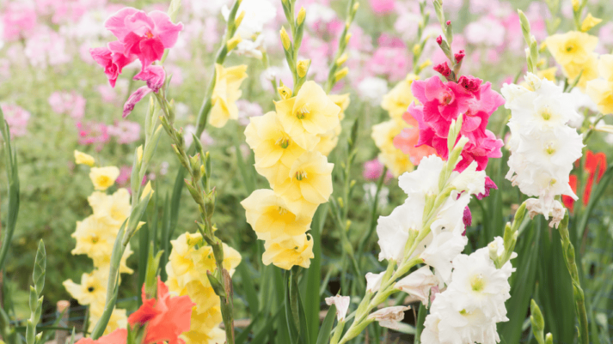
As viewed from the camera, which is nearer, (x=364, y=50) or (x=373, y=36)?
(x=364, y=50)

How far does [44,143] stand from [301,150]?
186 centimetres

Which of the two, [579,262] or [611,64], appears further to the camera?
[579,262]

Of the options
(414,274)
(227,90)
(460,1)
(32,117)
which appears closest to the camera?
(414,274)

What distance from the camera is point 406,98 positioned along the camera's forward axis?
1.48 metres

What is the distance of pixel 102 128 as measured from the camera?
206 cm

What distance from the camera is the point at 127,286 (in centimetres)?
217

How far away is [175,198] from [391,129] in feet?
2.46

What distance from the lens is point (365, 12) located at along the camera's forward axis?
526 cm

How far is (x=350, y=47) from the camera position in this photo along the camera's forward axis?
11.5 ft

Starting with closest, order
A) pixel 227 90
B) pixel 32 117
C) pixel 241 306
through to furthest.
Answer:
1. pixel 227 90
2. pixel 241 306
3. pixel 32 117

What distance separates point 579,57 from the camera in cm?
131

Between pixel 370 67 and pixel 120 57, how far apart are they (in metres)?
2.44

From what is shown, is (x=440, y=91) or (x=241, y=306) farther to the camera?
(x=241, y=306)

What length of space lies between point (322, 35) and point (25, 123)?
2549 millimetres

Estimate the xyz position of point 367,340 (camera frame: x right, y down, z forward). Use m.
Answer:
(0.15, 0.43, 1.25)

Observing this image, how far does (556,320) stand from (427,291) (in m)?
0.78

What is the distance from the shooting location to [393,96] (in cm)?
152

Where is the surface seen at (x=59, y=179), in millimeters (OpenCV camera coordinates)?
(-1067, 33, 2116)

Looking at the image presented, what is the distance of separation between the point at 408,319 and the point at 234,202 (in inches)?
39.9

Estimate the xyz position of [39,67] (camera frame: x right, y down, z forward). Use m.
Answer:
(-1.39, -0.55, 2.54)

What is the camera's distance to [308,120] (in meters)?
0.74

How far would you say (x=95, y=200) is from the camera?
3.84 feet
